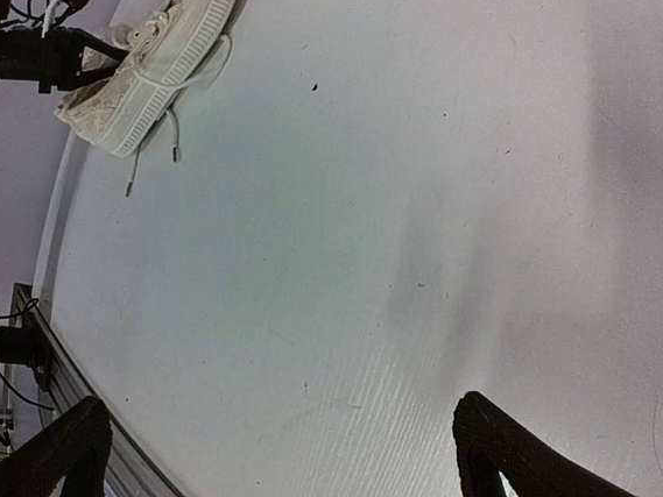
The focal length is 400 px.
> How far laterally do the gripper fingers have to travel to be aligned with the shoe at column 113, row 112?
18.5cm left
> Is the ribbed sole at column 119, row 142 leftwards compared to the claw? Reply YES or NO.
YES
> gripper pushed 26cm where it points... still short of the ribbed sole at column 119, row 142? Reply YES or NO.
YES
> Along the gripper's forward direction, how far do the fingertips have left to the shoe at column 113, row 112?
Around 34.7cm
